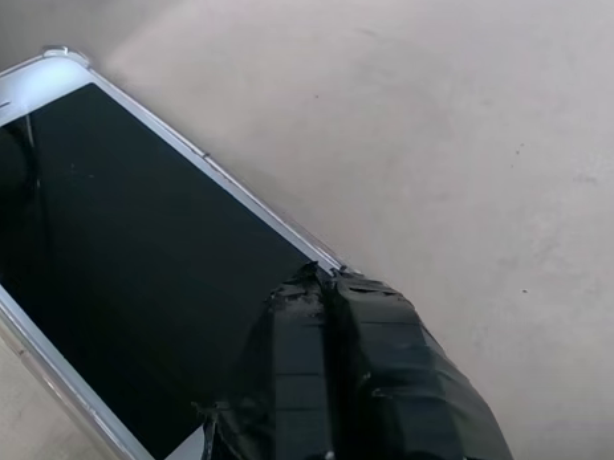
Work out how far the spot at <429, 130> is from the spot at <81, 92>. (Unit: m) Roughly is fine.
approx 0.09 metres

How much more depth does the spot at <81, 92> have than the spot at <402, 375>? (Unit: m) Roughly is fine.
Close to 0.07 metres.

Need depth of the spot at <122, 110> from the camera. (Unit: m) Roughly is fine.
Maybe 0.13 metres.

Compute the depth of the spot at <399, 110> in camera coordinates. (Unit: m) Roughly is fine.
It's about 0.14 metres away.

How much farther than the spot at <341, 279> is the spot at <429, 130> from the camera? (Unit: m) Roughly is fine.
It's 0.05 metres farther away.

